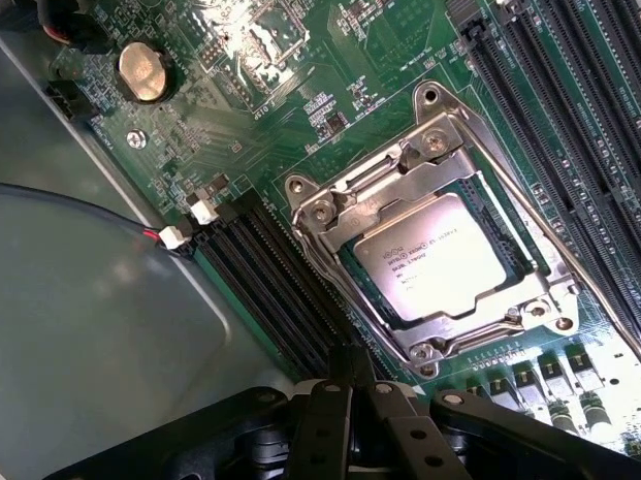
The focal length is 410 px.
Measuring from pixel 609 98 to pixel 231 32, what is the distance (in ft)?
0.39

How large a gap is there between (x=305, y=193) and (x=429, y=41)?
6.6 centimetres

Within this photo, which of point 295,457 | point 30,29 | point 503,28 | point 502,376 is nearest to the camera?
point 295,457

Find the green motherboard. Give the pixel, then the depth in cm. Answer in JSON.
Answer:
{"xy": [298, 67], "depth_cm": 13.8}

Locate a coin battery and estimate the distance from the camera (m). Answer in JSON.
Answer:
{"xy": [146, 72], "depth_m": 0.148}

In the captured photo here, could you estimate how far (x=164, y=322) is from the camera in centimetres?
16.0

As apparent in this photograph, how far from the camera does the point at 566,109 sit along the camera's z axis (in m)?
0.12

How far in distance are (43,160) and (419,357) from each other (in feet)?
0.54

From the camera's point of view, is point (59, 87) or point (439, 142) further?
point (59, 87)

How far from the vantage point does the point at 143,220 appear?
0.17 m

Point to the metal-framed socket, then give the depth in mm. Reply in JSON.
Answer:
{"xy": [550, 275], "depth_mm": 140}

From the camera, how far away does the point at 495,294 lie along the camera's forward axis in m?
0.14

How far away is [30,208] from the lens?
0.14 m

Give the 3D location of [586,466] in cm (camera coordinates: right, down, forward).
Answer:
(5.0, 4.2, 7.4)

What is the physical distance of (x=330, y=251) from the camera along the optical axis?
0.508ft

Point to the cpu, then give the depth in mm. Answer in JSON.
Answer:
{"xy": [431, 258], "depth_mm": 144}

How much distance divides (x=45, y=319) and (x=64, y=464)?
0.04 metres

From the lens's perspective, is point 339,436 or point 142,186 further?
point 142,186

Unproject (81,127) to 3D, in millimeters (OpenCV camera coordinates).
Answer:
(-100, -47, 168)

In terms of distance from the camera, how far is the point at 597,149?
121 millimetres

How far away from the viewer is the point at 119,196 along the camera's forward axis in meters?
0.17
